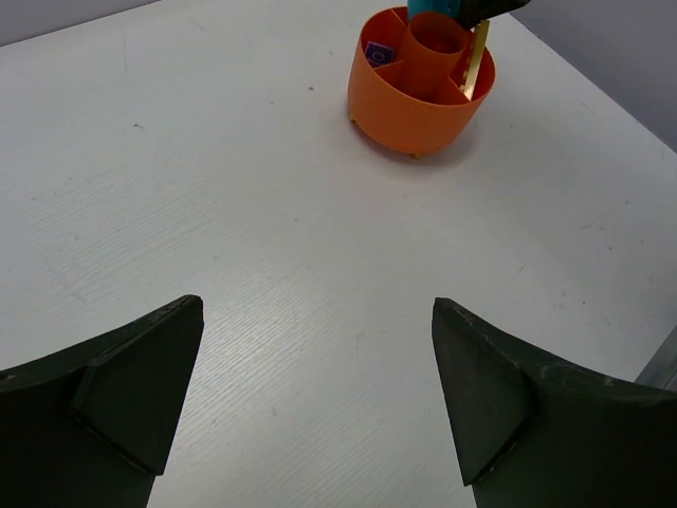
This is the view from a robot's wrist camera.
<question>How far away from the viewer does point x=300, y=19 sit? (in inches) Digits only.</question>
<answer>22.3</answer>
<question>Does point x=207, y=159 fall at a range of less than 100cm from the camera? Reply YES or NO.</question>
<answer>YES</answer>
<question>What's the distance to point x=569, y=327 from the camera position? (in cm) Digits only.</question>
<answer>43.4</answer>
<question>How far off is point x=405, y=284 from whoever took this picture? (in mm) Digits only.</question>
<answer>422</answer>
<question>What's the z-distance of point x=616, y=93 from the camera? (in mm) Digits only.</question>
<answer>645</answer>
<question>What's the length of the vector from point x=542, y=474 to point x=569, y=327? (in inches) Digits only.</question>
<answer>16.7</answer>
